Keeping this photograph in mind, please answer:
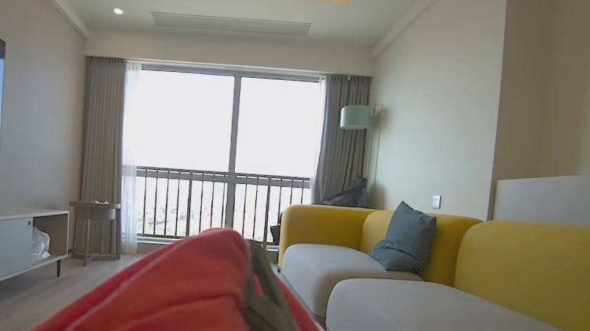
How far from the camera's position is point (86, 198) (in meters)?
3.135

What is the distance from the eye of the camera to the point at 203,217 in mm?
3578

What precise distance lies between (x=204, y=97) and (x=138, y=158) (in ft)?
3.018

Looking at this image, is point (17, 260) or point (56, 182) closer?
point (17, 260)

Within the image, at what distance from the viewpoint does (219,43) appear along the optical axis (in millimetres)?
3550

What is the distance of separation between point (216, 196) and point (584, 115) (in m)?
2.782

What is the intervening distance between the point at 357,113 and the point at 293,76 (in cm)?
77.0

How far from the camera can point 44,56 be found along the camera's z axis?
254.3 centimetres

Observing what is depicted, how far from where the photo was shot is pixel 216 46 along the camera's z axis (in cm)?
354.1

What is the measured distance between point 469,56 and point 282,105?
1815 mm

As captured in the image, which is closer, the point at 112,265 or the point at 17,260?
the point at 17,260

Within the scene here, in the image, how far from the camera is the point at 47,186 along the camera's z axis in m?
2.573

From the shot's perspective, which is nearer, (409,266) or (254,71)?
(409,266)

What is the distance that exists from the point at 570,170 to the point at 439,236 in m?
0.723

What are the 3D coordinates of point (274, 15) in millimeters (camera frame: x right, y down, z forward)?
(-187, -1300, 3244)

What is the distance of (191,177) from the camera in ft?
11.779

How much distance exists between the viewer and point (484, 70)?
2246 mm

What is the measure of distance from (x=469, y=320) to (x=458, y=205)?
1.246 meters

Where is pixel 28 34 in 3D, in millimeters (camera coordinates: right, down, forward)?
(-1868, -943, 2333)

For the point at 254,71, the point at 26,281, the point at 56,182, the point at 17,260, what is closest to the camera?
the point at 17,260

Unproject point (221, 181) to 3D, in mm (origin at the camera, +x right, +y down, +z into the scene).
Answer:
(-738, 162, 3640)

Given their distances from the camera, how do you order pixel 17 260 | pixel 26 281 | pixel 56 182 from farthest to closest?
pixel 56 182 → pixel 26 281 → pixel 17 260

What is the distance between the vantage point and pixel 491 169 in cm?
207.7
